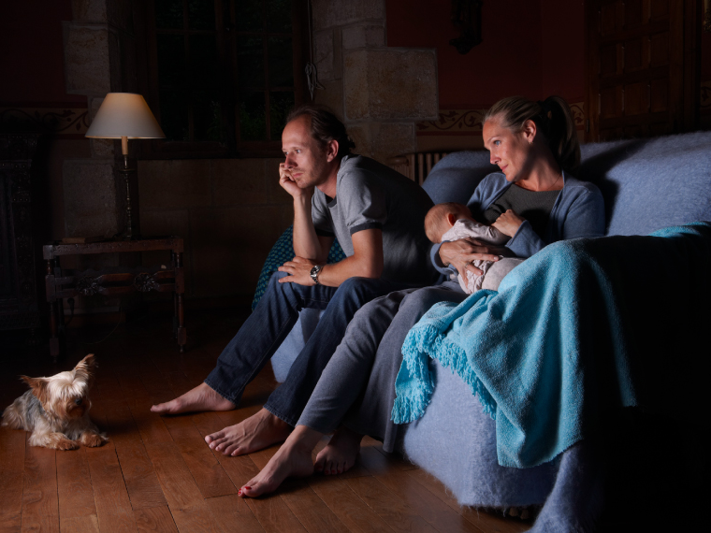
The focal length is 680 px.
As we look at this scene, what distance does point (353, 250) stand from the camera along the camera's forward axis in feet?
7.43

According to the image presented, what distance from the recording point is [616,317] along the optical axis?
1.31 metres

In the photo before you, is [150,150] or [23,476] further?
[150,150]

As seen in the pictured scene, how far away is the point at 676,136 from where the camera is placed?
6.45 ft

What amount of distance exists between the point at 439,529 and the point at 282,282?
103 cm

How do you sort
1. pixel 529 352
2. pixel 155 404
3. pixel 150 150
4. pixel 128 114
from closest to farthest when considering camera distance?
pixel 529 352, pixel 155 404, pixel 128 114, pixel 150 150

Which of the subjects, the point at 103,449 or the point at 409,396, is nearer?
the point at 409,396

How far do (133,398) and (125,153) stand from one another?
147 centimetres

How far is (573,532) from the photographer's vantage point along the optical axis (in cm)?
125

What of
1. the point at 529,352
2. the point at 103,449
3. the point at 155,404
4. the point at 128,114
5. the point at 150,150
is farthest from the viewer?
the point at 150,150

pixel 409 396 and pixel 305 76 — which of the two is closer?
pixel 409 396

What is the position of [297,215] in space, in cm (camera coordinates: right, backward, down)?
(-20, -237, -18)

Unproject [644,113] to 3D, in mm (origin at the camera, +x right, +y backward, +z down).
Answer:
(1697, -3996, -899)

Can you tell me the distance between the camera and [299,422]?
1.77 meters

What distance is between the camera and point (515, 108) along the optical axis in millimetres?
1949

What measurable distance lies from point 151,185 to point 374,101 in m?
1.52

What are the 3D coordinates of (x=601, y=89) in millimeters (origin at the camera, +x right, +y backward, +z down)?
(1556, -4307, -1123)

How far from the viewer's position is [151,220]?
435 cm

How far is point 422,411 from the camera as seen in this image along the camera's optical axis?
1662 mm

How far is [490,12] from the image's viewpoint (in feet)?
15.3

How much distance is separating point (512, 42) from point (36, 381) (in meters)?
3.89

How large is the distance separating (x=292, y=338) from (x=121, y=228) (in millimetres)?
1995

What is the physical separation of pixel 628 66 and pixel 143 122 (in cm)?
284
